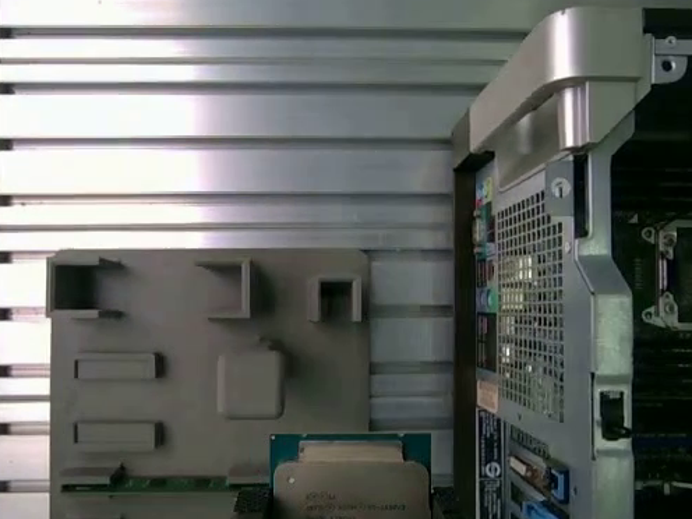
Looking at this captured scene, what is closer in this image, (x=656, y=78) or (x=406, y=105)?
(x=656, y=78)

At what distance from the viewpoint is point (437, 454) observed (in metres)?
0.39

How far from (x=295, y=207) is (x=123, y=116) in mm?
137

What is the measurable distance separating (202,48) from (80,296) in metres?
0.20

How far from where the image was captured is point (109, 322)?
37.0 centimetres

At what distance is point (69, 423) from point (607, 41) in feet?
1.24

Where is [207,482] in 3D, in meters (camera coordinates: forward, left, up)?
(0.362, 0.094, -0.151)

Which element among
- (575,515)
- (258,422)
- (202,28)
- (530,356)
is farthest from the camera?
(202,28)

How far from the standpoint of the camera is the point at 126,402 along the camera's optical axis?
1.200ft

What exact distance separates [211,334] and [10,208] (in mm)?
168

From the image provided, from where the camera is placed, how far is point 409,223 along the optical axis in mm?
399

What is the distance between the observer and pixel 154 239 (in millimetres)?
384

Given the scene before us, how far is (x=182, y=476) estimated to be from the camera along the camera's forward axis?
365mm

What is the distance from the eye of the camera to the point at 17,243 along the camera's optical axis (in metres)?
0.38

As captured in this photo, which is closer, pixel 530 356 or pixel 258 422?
pixel 530 356

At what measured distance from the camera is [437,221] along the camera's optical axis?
1.316ft

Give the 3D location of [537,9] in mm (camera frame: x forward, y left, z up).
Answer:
(419, -139, 181)

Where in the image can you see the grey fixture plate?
(209, 387)
